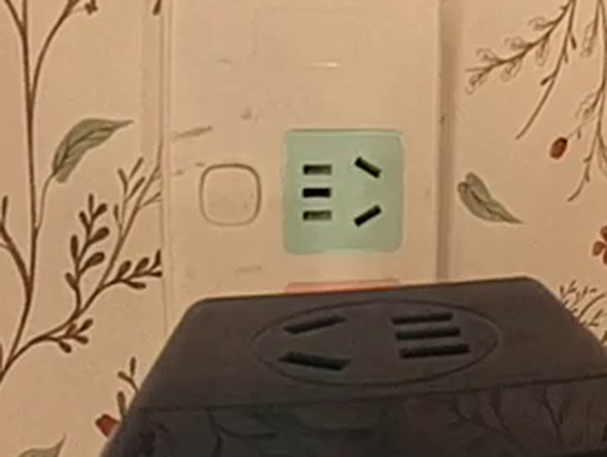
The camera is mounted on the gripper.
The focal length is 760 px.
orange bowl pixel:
no orange bowl visible
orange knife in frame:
NO
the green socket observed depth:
8.1 inches
